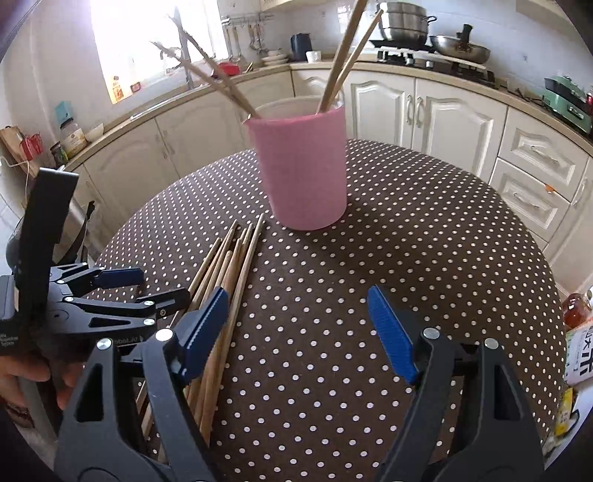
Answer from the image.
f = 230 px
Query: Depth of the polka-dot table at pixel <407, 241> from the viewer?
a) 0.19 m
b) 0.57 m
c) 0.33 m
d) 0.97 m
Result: a
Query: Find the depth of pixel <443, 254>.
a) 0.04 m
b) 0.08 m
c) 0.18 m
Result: c
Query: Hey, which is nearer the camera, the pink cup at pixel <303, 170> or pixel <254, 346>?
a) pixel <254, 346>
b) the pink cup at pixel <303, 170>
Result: a
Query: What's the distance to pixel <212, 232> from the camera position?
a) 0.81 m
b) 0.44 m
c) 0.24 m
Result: c
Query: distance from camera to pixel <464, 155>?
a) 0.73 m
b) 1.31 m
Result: a
